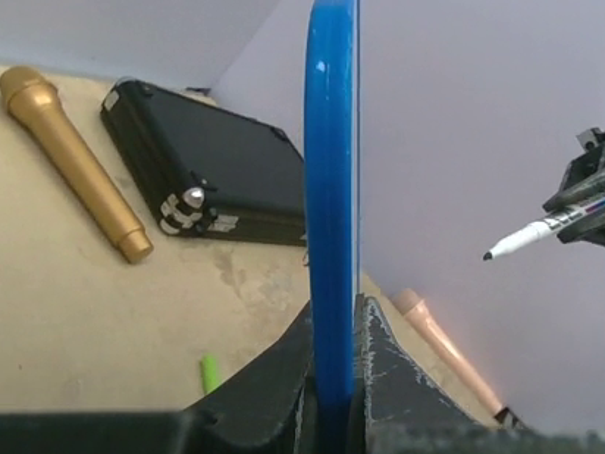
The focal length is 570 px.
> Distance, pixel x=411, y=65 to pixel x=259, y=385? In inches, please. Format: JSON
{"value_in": 33.7}
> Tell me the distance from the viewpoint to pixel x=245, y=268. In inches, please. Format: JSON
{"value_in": 27.0}
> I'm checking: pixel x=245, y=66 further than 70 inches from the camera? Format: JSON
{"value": false}
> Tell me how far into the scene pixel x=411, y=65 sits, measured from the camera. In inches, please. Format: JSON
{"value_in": 34.6}
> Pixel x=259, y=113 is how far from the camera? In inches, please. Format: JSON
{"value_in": 40.1}
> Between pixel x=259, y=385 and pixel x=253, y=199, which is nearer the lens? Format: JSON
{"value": "pixel x=259, y=385"}
